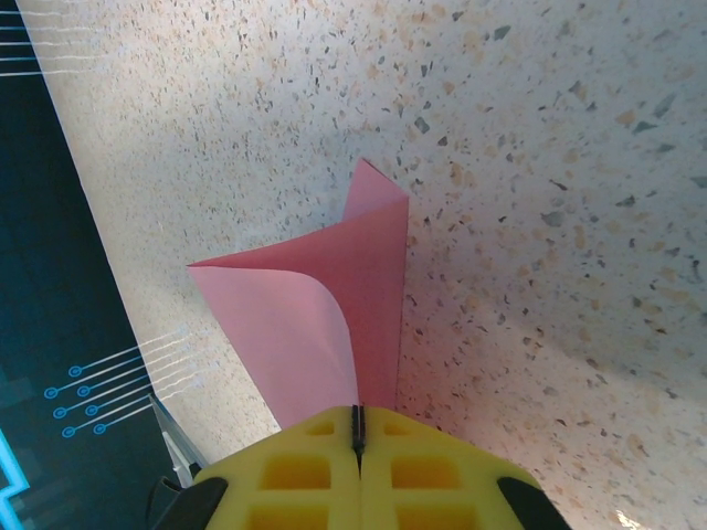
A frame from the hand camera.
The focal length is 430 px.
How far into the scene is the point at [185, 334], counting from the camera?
389 millimetres
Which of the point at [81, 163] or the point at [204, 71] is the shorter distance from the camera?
The point at [204, 71]
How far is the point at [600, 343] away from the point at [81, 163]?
614 millimetres
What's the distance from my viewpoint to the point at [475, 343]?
119 millimetres
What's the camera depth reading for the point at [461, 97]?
98 millimetres
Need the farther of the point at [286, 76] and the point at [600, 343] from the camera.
The point at [286, 76]
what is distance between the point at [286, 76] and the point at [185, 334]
302 millimetres
